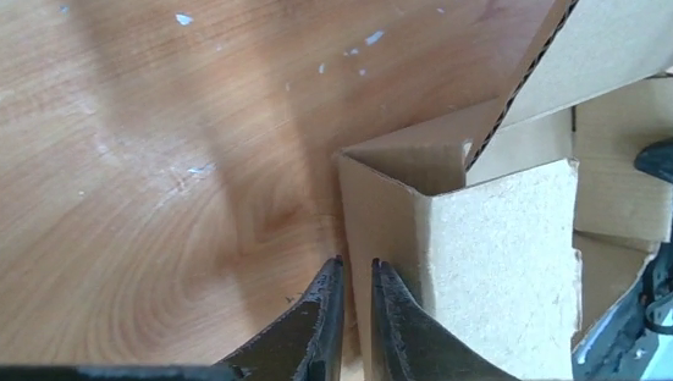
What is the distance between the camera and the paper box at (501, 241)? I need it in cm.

14.4 cm

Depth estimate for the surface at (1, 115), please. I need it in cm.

11.8 cm

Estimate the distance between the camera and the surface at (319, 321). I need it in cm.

9.6 cm

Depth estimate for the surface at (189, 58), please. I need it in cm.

14.4 cm

